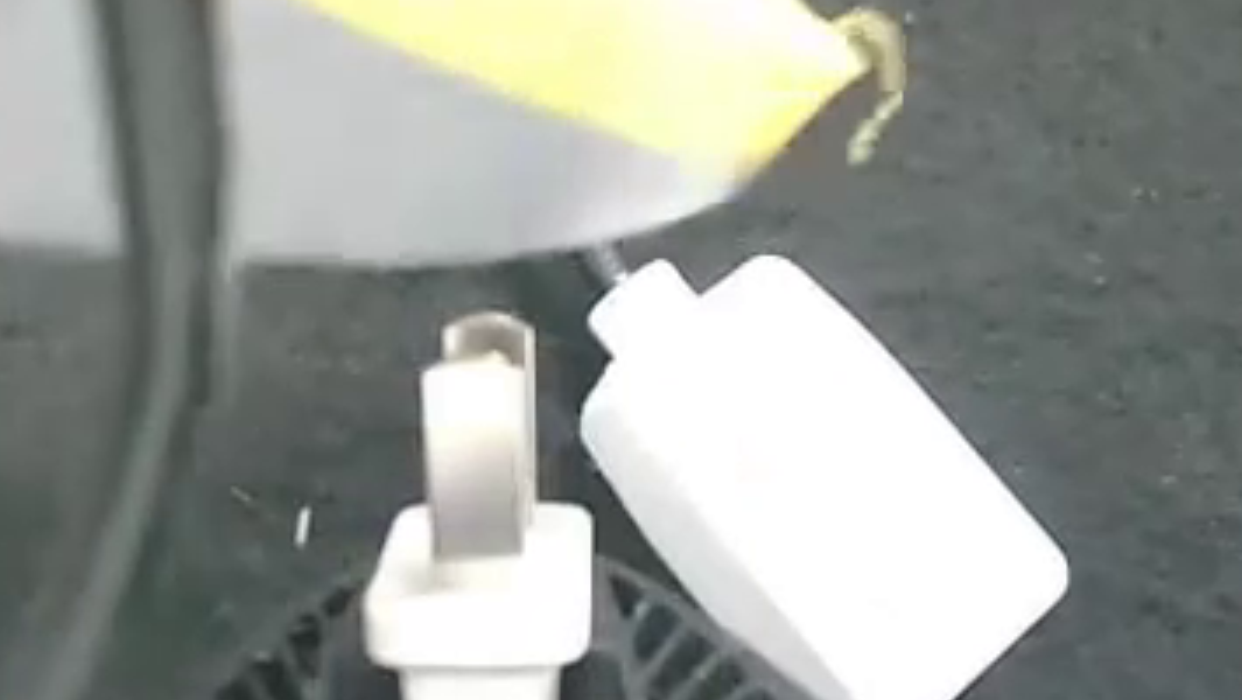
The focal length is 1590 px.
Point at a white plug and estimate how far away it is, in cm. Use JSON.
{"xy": [767, 442], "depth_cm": 16.5}
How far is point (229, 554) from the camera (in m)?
0.167
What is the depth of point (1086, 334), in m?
0.198
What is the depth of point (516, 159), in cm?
9.2
